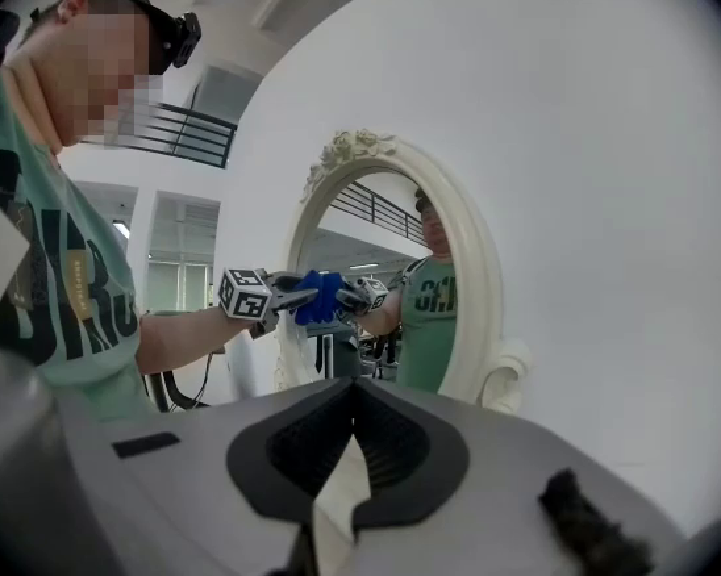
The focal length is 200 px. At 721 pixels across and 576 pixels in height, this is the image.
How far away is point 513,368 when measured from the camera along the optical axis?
18.1 cm

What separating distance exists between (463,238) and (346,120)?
1.442 feet

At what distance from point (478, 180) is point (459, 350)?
226mm

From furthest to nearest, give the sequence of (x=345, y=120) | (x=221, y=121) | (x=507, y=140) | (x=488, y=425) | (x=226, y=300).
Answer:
(x=221, y=121) → (x=345, y=120) → (x=226, y=300) → (x=507, y=140) → (x=488, y=425)

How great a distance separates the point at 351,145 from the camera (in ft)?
1.14

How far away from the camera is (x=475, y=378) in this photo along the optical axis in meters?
0.21

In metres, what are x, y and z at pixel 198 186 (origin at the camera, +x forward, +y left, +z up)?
(1.853, 2.005, 1.252)

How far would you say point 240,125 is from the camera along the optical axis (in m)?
1.88

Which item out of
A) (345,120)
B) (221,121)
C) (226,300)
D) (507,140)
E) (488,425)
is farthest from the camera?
(221,121)

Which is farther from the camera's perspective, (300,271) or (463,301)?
(300,271)

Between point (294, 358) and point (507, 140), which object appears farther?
point (294, 358)

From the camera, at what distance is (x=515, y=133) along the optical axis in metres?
0.19

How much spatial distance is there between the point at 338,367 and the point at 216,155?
3.14 m

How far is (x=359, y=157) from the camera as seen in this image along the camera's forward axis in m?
0.35

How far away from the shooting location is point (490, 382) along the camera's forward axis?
19.8cm

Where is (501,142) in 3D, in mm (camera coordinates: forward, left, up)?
(201, -195, 196)

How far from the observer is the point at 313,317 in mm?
472

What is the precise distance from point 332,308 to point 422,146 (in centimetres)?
37.8

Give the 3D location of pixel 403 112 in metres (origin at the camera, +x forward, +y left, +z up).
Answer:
(0.300, -0.085, 0.335)

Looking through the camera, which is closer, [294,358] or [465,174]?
[465,174]

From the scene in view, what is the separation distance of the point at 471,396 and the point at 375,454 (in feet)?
0.61

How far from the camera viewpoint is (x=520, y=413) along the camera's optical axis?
0.20 meters

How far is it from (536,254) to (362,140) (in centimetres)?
34.7
